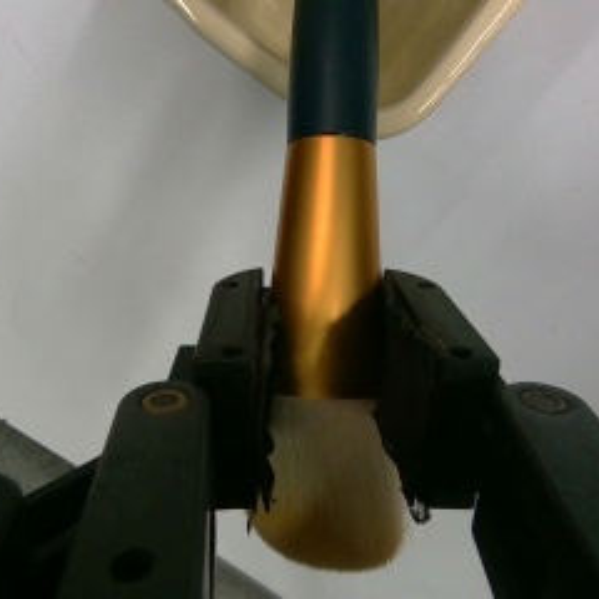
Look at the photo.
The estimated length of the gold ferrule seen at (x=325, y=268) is 5 centimeters.
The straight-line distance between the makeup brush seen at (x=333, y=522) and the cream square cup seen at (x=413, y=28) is 19 centimeters.
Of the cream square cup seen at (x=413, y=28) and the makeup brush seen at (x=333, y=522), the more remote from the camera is the cream square cup.
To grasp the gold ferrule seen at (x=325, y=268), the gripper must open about 2 centimeters.
